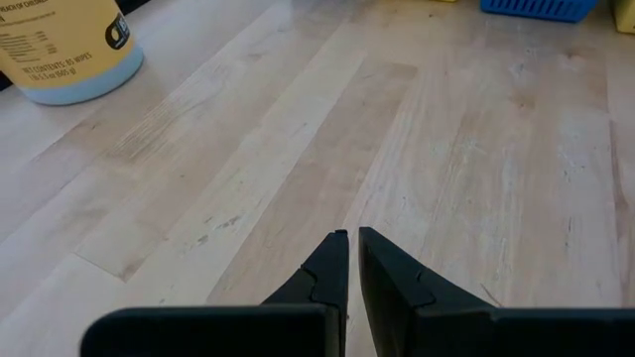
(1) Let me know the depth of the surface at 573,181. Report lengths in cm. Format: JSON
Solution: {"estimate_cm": 19.3}
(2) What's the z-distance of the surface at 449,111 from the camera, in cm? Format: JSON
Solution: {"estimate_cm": 23.9}
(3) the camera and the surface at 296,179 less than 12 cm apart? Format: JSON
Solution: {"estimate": false}
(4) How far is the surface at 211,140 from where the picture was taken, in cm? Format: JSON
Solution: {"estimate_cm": 23.8}
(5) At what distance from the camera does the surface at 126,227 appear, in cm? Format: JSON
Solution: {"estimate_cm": 19.7}
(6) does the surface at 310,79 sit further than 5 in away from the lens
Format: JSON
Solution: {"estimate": true}
